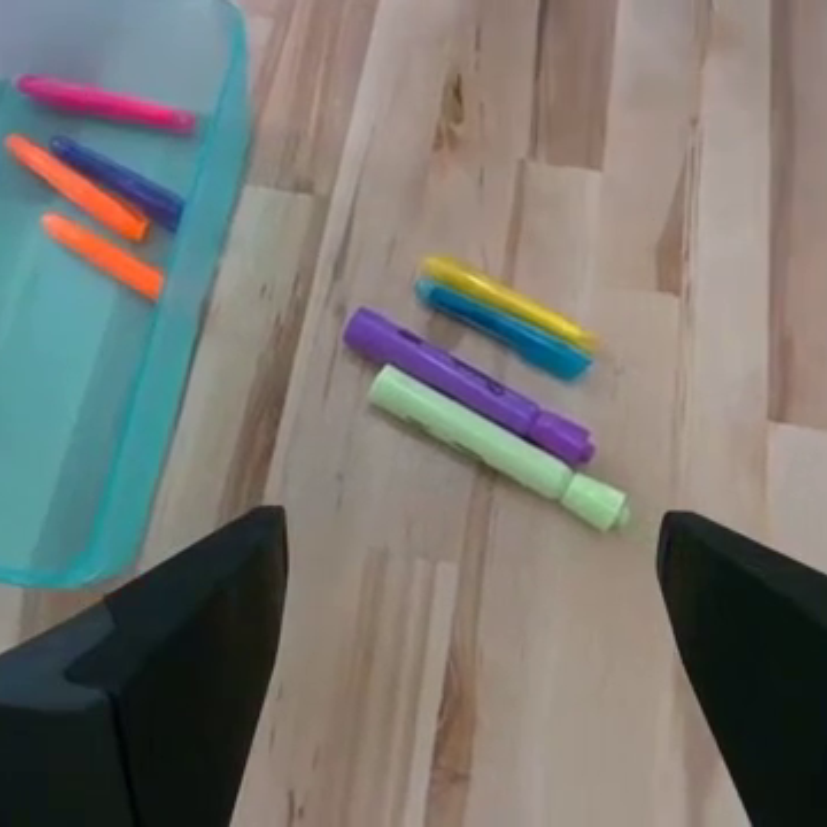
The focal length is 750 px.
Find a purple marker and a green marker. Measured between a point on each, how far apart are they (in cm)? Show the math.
Purple marker: at (377, 336), depth ≈ 33.0 cm
Green marker: at (403, 398), depth ≈ 32.2 cm
Gap in the image plane ≈ 3.0 cm
Depth gap = 33.0 - 32.2 = 0.8 cm
Distance = √(gap in the image plane² + depth gap²) = √(3.0² + 0.8²) = 3.1 cm
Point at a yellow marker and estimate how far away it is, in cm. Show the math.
Position in the image: (449, 272)
Edge pixels: (425, 261), (594, 340)
Span in the image = √((594 - 425)² + (340 - 261)²) = 187 px
Actual span ≈ 8.6 cm
Distance = focal length · actual span / span in the image = 750 · 8.6 / 187 = 34.5 cm
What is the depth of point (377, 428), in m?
0.332
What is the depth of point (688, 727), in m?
0.300
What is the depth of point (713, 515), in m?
0.328
